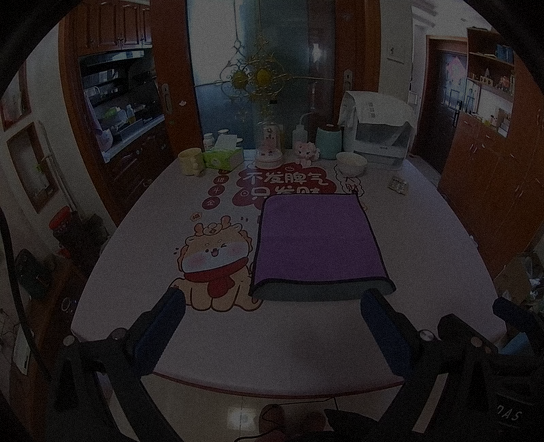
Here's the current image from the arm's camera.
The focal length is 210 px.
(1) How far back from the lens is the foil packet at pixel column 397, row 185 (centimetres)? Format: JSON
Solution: {"answer_cm": 64.8}
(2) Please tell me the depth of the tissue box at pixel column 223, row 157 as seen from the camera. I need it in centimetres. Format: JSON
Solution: {"answer_cm": 71.4}
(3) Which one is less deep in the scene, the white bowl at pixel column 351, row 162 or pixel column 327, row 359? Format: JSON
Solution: {"answer": "pixel column 327, row 359"}
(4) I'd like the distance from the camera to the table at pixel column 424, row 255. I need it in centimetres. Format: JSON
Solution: {"answer_cm": 42.9}
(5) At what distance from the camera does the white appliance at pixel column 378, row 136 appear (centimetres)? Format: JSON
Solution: {"answer_cm": 64.9}
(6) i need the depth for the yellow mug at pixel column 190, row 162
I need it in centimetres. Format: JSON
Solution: {"answer_cm": 68.7}
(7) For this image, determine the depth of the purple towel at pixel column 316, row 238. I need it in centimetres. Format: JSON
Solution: {"answer_cm": 48.6}
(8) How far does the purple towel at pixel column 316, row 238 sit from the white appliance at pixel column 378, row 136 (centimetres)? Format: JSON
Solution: {"answer_cm": 50.1}
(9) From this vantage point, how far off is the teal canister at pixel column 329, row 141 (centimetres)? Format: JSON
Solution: {"answer_cm": 74.0}
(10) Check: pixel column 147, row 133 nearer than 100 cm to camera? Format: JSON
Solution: {"answer": false}
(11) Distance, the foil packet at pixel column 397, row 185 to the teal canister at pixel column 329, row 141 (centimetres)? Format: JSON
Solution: {"answer_cm": 30.9}
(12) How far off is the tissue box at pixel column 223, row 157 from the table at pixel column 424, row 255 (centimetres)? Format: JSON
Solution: {"answer_cm": 71.5}
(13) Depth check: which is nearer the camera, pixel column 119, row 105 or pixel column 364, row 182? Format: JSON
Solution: {"answer": "pixel column 364, row 182"}
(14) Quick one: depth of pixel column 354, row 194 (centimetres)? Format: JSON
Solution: {"answer_cm": 60.7}
